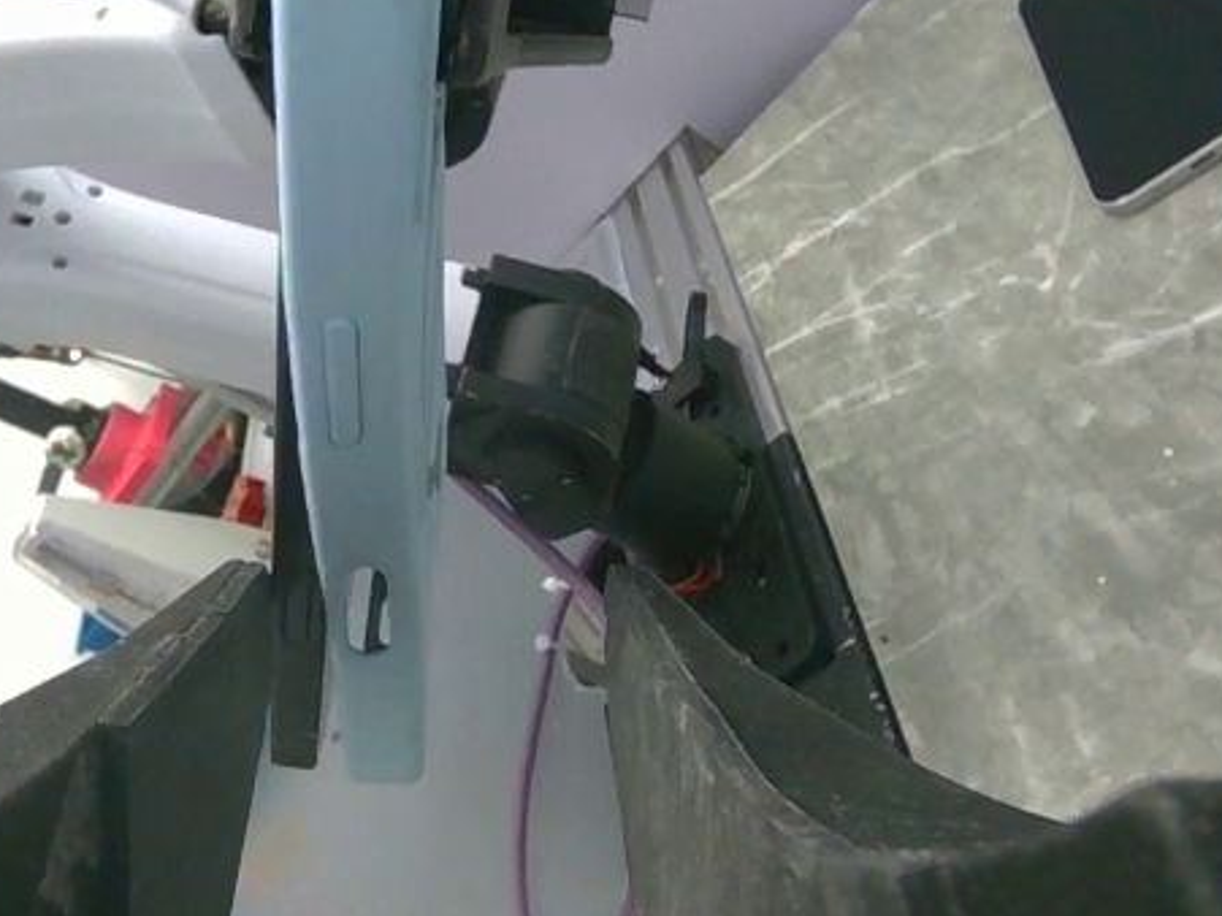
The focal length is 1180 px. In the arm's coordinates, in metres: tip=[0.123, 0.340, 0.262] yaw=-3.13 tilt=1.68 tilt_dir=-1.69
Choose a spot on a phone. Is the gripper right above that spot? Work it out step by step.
Phone: pixel (1155, 44)
Where the gripper would land: (434, 586)
Gap right in the picture ≈ 0.113 m
Gap up in the picture ≈ 0.322 m
Picture right, in the arm's axes = (cos(yaw), sin(yaw)) = (cos(-3.13), sin(-3.13)) = (-1.000, -0.012)
Picture up, in the arm's axes = (-sin(yaw), cos(yaw)) = (0.012, -1.000)
Move = gap right * picture right + gap up * picture up = 0.113 * (-1.000, -0.012) + 0.322 * (0.012, -1.000) = (-0.109, -0.323) m
Target = tip + move = (0.123, 0.340) + (-0.109, -0.323) = (0.014, 0.017) m
Length of the move = sqrt((-0.109)^2 + (-0.323)^2) = 0.341 m
Lined up (within 0.02 m)? 0.341 >= 0.02, so no
